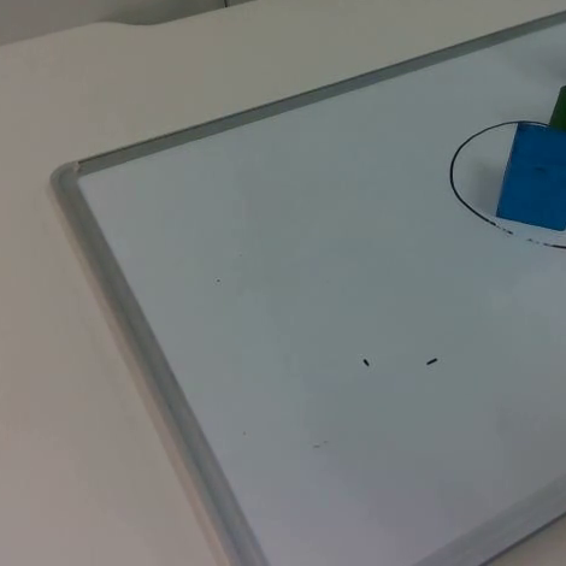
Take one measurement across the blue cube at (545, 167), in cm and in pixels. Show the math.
Actual span ≈ 6.6 cm
Edges: (534, 224), (554, 129)
Span in pixels = √((554 - 534)² + (224 - 129)²) = 97 px
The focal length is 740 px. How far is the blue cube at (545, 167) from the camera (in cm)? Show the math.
Depth = focal length · actual span / span in pixels = 740 · 6.6 / 97 = 50.4 cm
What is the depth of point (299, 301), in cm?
48.2
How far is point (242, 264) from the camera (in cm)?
50.2
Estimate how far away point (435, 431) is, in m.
0.423
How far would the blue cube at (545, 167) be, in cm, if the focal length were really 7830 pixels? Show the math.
Depth = focal length · actual span / span in pixels = 7830 · 6.6 / 97 = 532.8 cm
